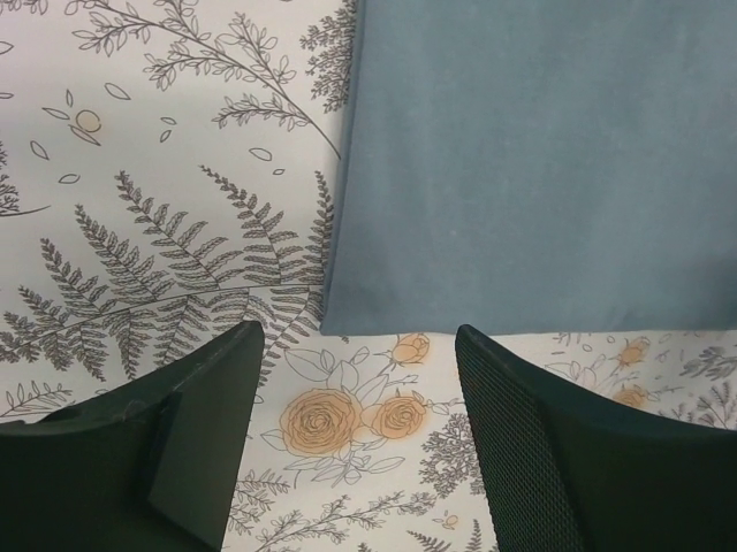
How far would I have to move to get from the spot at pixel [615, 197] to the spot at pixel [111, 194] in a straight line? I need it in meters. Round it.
roughly 0.22 metres
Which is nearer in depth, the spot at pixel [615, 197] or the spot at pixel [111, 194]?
The closer one is the spot at pixel [111, 194].
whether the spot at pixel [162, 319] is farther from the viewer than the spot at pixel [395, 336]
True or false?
false
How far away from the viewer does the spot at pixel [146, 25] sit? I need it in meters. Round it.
0.15 metres.
